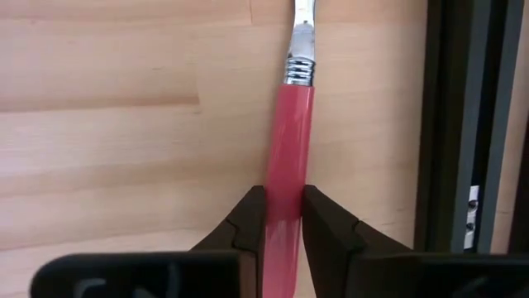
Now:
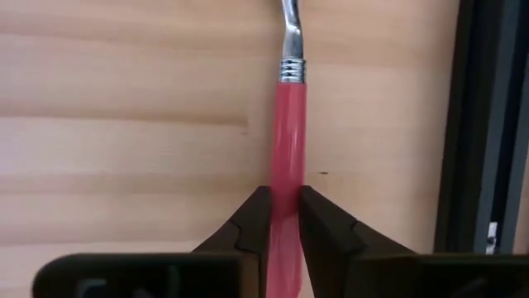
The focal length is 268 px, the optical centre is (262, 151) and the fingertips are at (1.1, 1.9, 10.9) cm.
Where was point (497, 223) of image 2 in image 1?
[478, 187]
